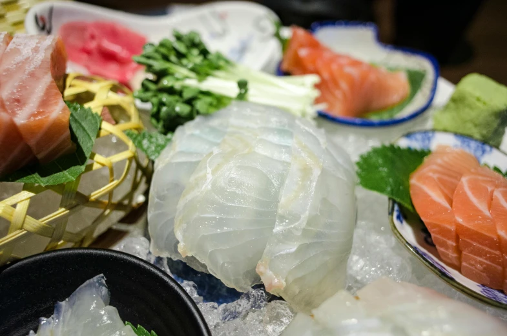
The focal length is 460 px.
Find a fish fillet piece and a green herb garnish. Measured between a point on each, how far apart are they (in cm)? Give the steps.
Fish fillet piece: pixel (310, 223), depth: about 14.7 cm
Green herb garnish: pixel (211, 83), depth: about 21.0 cm
Offset across the image: about 6.8 cm
Depth offset = 21.0 - 14.7 = 6.3 cm
Total distance = sqrt(offset across the image^2 + depth offset^2) = sqrt(6.8^2 + 6.3^2) = 9.3 cm
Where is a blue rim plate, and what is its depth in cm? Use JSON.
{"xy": [380, 54], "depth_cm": 28.9}
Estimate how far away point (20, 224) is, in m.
0.143
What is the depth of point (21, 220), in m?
0.143
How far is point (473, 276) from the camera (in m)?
0.159
